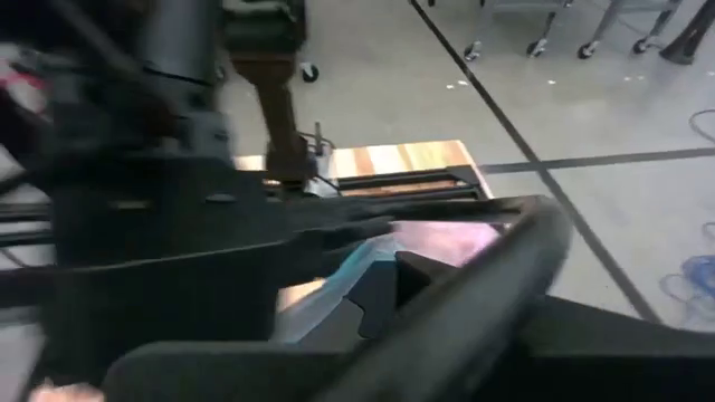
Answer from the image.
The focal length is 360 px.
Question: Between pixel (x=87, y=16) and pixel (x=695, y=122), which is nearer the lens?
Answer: pixel (x=87, y=16)

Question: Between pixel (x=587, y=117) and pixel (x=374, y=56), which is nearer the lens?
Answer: pixel (x=587, y=117)

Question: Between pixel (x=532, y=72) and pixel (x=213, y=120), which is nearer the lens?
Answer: pixel (x=213, y=120)

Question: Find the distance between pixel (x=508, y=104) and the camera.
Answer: 2.46 meters

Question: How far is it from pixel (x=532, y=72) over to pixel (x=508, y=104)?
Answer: 0.57 meters

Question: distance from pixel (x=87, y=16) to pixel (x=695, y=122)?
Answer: 3.33 meters

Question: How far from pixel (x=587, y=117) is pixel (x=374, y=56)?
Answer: 1.57 meters

